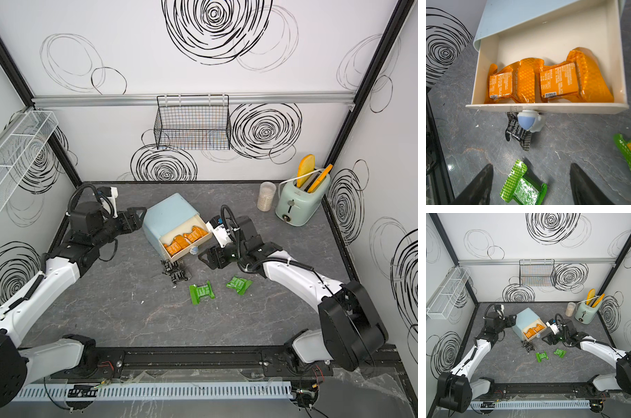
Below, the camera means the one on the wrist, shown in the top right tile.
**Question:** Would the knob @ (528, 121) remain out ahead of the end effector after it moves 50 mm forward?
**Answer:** No.

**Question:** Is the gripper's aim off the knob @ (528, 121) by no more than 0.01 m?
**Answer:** No.

